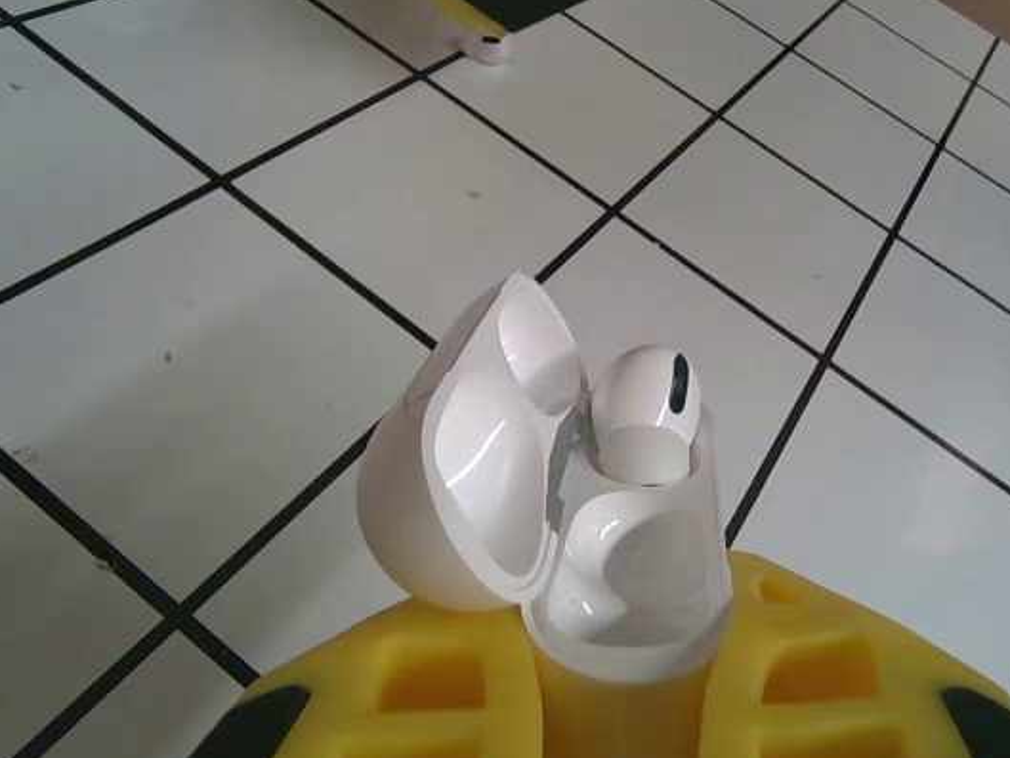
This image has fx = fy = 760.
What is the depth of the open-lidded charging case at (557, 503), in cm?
7.5
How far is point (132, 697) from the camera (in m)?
0.16
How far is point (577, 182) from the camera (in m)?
0.30
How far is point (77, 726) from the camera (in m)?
0.15
